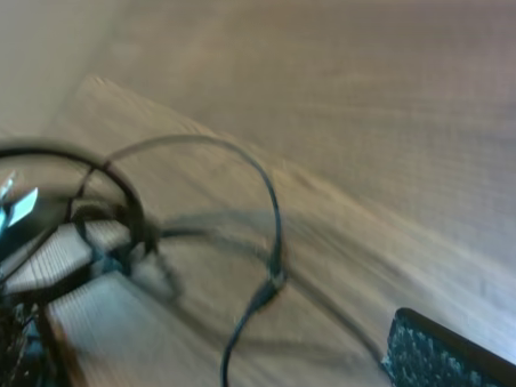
1. Tell me the sideways distance I'd have to cover to line up with the small plug near (273, 260).
right: 2.4 inches
2. How much further along its pointing direction must the tool tip go to reach the level of the small plug near (273, 260)?
~9.0 inches
